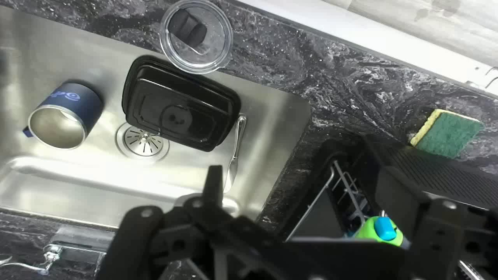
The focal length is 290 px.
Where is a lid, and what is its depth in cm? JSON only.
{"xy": [197, 37], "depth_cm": 36.3}
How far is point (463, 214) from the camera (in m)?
0.111
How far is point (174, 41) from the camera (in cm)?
36.7
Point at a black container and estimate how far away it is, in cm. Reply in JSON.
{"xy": [179, 107], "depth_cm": 54.0}
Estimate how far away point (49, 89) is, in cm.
56.7
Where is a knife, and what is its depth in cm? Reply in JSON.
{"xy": [233, 163], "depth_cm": 68.9}
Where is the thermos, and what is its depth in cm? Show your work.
Position in the image: (72, 108)
Edges: (46, 144), (85, 85)
Apparent size = sqrt((85 - 46)^2 + (144 - 85)^2) = 71 px
Physical size ≈ 13.0 cm
Distance from the camera = focal length * physical size / apparent size = 290 * 13.0 / 71 = 53.1 cm
